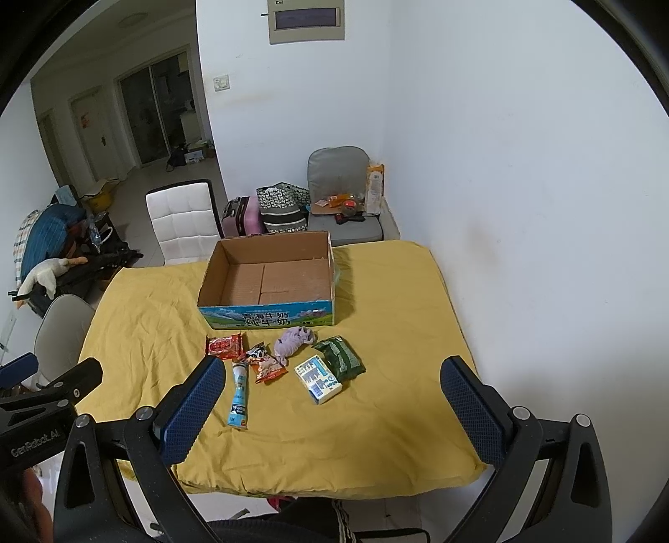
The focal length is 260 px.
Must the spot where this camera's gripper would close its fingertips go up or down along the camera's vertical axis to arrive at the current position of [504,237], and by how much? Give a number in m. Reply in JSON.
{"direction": "up", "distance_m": 0.122}

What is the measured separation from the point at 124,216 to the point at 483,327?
358.2cm

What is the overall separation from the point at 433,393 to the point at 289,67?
59.20 inches

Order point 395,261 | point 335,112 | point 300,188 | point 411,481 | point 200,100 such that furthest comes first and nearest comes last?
point 200,100 → point 300,188 → point 335,112 → point 395,261 → point 411,481

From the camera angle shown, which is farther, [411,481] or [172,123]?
[172,123]

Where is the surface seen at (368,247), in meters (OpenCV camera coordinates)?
(0.115, -0.109, 0.818)

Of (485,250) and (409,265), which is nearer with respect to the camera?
(485,250)

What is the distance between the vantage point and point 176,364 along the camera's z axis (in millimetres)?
558

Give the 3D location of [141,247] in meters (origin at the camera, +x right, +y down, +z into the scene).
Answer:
(-1.837, -0.320, 1.967)

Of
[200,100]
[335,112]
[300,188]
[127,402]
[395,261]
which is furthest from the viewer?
[200,100]

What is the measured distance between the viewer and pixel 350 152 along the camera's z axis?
1.358m

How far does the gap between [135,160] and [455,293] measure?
16.753ft

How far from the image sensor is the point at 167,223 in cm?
110.3

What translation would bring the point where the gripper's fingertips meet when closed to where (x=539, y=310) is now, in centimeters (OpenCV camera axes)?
(34.8, 1.3, 20.0)

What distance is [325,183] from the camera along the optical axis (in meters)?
1.454

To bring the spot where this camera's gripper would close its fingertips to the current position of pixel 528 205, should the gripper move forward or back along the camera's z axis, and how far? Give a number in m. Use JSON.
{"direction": "forward", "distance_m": 0.204}

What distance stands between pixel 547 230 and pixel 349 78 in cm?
125.9

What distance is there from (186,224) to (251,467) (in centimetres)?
112.6

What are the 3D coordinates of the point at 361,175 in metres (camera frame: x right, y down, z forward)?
(0.169, -0.622, 1.420)

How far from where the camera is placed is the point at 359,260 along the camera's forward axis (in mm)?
782

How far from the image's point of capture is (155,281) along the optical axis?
2.424ft

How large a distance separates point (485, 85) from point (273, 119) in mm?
1186

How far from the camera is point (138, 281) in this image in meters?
0.735

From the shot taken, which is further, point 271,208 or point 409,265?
point 271,208

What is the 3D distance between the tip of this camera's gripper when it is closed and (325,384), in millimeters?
420

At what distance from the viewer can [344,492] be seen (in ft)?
1.281

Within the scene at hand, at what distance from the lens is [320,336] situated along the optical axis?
24.49 inches
